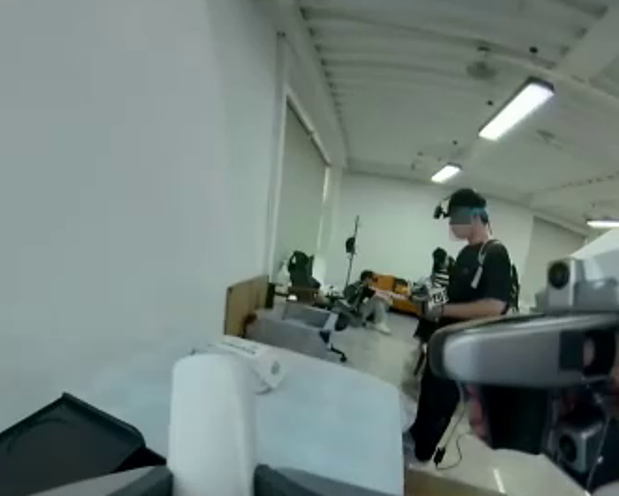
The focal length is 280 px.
Q1. Point (290,410) is how far from the camera? In m, please. Reply in plain English.
A1. The z-distance from the camera to point (290,410) is 0.44 m.

Q2. Point (219,161) is how far from the camera? In m, please. Reply in plain English.
A2. The z-distance from the camera to point (219,161) is 1.32 m.

Q3. Point (279,345) is how far from the camera? In m, please. Reply in plain English.
A3. The z-distance from the camera to point (279,345) is 1.75 m.

Q4. Point (320,141) is how far from the camera? In m, please. Reply in plain English.
A4. The z-distance from the camera to point (320,141) is 4.00 m.

Q5. Point (208,448) is how far from the camera? In m, please. Reply in plain English.
A5. The z-distance from the camera to point (208,448) is 0.07 m.

Q6. Point (389,231) is how far from the camera? In m, please. Reply in plain English.
A6. The z-distance from the camera to point (389,231) is 5.27 m.

Q7. Q: distance between point (290,410) and point (380,339)? In m, please. Reply in plain English.
A7. Point (290,410) and point (380,339) are 3.65 m apart.

Q8. What depth does the camera see point (380,339) at? In m, please. Reply in plain English.
A8. Point (380,339) is at a depth of 3.83 m.

